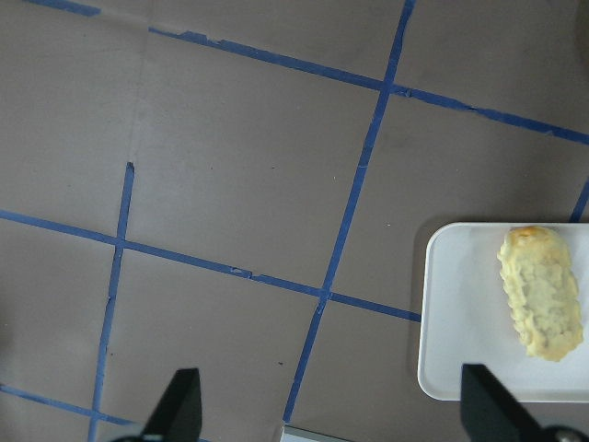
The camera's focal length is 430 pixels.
Seen from the camera, pixel (271,333) lies at a depth of 51.3 cm.
Pixel (382,25) sits 42.4 cm from the camera.
Pixel (501,427) and pixel (342,325) sit about 39.5 cm from each other.
Relative to the camera, pixel (541,225) sits at a depth of 45.8 cm.
